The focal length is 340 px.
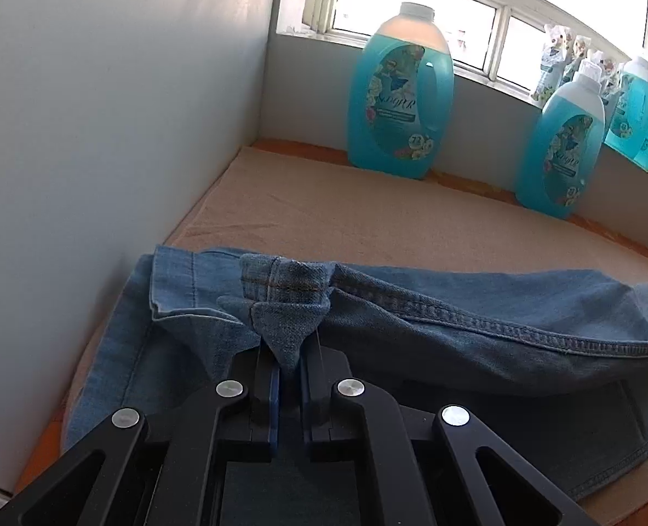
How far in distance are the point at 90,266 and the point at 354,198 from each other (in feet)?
1.02

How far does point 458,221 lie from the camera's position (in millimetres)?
422

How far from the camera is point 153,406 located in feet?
0.56

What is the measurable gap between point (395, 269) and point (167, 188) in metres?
0.23

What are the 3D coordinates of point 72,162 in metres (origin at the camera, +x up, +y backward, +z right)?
(0.057, -0.152, -0.147)

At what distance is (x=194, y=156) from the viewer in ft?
1.09

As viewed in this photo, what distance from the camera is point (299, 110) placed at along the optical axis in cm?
53.5

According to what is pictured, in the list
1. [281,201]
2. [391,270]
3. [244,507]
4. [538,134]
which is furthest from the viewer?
[538,134]

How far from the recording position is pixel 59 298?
6.46 inches

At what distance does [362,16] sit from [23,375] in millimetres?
1346

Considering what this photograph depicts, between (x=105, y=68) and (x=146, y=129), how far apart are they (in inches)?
2.97

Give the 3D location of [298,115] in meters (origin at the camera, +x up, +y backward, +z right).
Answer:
(0.254, -0.540, -0.041)

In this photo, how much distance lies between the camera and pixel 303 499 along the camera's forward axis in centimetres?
14.6

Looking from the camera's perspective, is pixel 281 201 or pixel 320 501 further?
pixel 281 201

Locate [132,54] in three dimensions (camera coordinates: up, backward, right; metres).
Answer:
(0.143, -0.172, -0.129)

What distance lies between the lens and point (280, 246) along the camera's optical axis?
0.32 meters

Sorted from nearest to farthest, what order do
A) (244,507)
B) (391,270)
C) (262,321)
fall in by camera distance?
(262,321)
(244,507)
(391,270)

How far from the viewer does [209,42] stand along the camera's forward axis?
0.28 m

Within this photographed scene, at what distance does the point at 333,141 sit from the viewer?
55.9 cm

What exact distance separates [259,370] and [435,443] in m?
0.05

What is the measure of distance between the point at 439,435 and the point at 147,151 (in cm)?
27.4

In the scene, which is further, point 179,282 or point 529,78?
point 529,78

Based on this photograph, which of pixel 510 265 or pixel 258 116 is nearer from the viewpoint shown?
pixel 510 265
